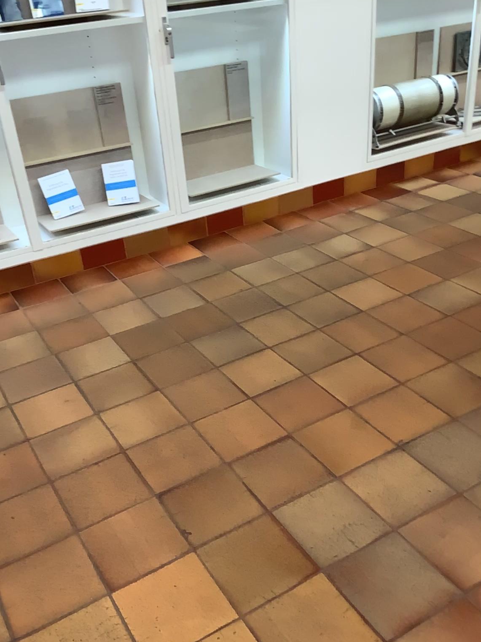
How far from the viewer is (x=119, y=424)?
7.71 feet

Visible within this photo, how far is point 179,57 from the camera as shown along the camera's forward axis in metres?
3.77

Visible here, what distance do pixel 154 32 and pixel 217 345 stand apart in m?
1.60

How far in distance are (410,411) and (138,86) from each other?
2148 millimetres

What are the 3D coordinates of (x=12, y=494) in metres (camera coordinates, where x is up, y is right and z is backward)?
(-0.54, -0.71, -2.07)

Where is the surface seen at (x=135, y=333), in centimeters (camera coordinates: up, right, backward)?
(-5, -46, -292)

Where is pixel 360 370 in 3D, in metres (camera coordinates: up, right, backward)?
(-0.19, 0.45, -2.54)

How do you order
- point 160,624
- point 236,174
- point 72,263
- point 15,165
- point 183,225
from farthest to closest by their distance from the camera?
point 236,174
point 183,225
point 72,263
point 15,165
point 160,624

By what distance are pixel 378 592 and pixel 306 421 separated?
718mm

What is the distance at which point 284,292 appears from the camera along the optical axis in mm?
3166

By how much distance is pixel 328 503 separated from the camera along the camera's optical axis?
1954mm

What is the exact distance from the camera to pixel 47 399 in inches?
99.1

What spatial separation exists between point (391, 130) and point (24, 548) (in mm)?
3541

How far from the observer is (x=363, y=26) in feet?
12.8

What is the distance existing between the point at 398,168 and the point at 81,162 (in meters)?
2.09

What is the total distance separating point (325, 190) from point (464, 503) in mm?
2682

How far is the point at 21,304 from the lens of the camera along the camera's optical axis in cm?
323

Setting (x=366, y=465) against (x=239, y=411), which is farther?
(x=239, y=411)

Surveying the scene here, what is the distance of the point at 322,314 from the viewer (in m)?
2.95

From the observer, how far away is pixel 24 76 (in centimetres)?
343

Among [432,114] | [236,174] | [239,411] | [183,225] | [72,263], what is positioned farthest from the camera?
[432,114]

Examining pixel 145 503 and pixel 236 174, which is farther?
pixel 236 174
